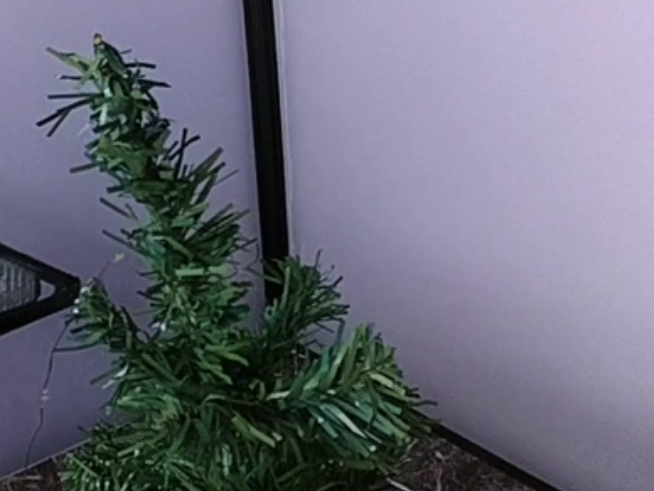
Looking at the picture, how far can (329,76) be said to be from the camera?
2.317 feet

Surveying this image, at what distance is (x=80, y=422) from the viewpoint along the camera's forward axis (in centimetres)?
71.3

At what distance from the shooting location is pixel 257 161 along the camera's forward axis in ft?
2.69

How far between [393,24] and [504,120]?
168mm

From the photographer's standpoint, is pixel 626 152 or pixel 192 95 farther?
pixel 192 95

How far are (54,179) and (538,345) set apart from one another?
1.877 feet

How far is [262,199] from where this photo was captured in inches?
33.02

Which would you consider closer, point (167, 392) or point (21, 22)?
point (167, 392)

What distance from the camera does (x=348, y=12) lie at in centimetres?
64.9

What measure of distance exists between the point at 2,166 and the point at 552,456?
27.83 inches

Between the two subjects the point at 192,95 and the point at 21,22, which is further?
the point at 192,95

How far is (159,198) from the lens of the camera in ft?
0.51

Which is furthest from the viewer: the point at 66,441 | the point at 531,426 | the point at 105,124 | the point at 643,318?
the point at 66,441

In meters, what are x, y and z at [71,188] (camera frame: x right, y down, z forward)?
(-0.297, -0.068, 0.627)

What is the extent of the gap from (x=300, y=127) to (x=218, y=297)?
2.054 feet

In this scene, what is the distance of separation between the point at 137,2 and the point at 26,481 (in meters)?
0.60

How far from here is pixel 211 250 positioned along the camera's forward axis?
0.17 m

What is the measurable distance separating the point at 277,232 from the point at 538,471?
0.49 m

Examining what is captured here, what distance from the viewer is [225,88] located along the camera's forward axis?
74.7cm

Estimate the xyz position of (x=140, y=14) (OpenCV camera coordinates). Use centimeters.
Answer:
(-21.6, -27.9, 62.9)

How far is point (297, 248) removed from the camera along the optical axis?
858 millimetres

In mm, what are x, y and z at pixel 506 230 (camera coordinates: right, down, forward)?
(189, -16, 590)

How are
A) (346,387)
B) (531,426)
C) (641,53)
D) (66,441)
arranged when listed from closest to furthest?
(346,387) < (641,53) < (531,426) < (66,441)
